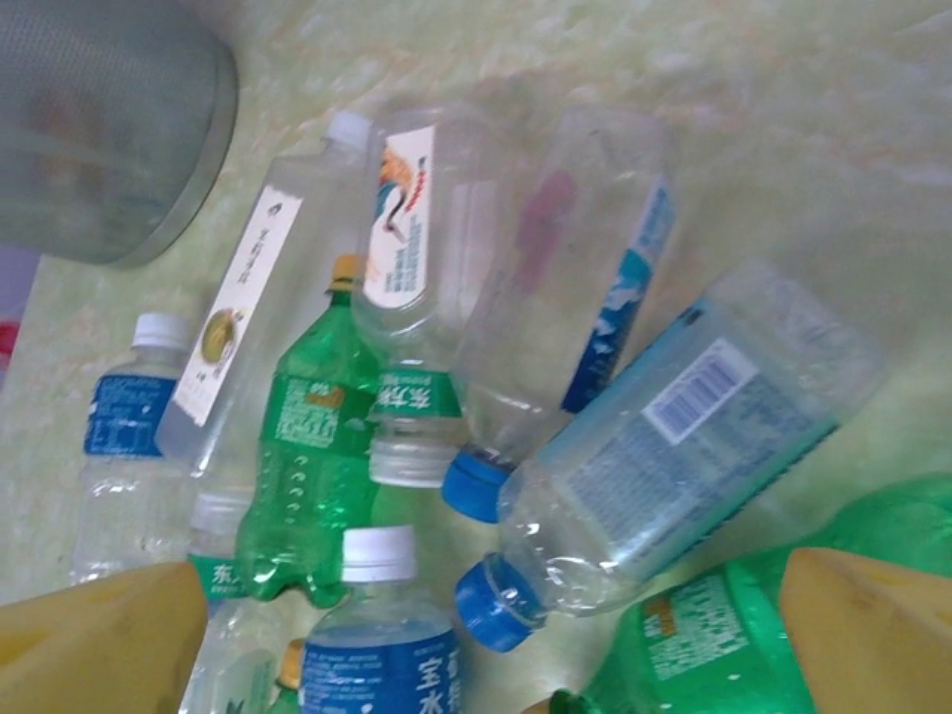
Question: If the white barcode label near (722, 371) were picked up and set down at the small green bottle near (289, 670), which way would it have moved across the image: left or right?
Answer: Left

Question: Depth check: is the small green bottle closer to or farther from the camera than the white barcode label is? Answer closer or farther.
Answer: Farther

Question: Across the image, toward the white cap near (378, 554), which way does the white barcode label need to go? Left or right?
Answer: Left

